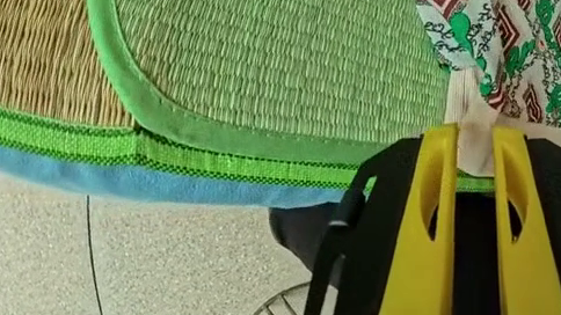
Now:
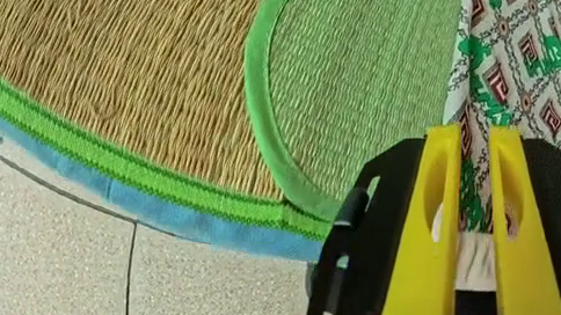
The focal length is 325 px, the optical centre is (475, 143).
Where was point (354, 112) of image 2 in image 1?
out of view
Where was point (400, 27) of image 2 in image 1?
out of view
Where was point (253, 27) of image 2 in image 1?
out of view
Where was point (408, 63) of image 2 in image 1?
out of view
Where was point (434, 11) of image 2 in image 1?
out of view
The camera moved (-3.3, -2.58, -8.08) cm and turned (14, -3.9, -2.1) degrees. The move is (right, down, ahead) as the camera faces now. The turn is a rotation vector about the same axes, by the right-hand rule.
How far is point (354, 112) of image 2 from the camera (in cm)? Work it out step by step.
Match in image 1: out of view, so can't triangulate
Depth ≈ 25.2 cm
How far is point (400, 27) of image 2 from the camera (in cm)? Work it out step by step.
Match in image 1: out of view, so can't triangulate
Depth ≈ 29.4 cm
